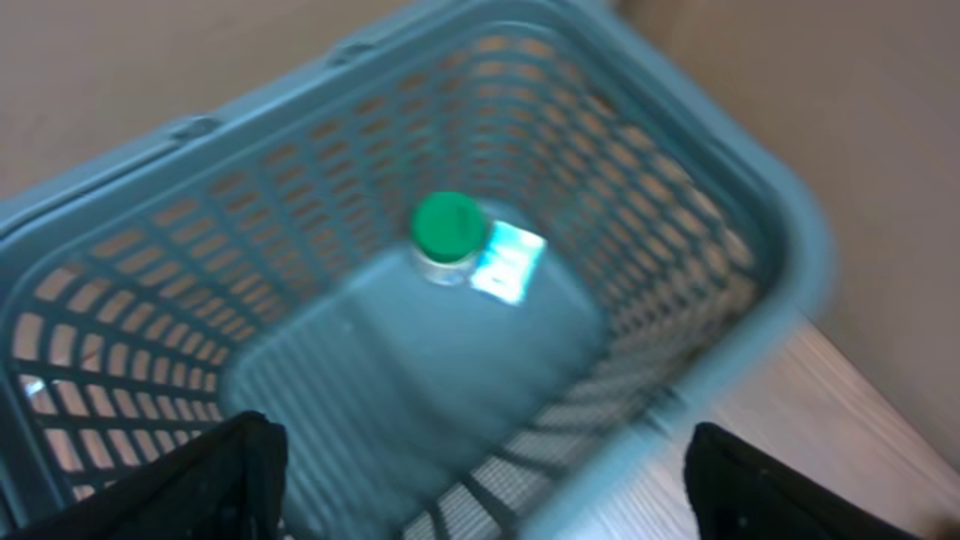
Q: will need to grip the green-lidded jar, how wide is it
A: 7.2 centimetres
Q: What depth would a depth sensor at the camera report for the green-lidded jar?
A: 46.0 centimetres
